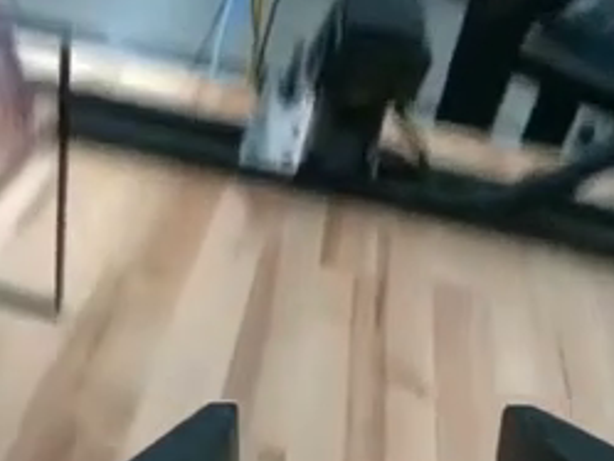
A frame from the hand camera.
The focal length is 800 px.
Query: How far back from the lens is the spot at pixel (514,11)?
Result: roughly 93.4 cm
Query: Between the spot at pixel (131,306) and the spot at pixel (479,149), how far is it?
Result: roughly 41.8 cm
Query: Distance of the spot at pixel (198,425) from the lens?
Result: roughly 9.6 cm
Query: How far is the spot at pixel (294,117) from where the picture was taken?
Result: roughly 73.7 cm
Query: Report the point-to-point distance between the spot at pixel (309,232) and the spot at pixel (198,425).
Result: roughly 53.8 cm
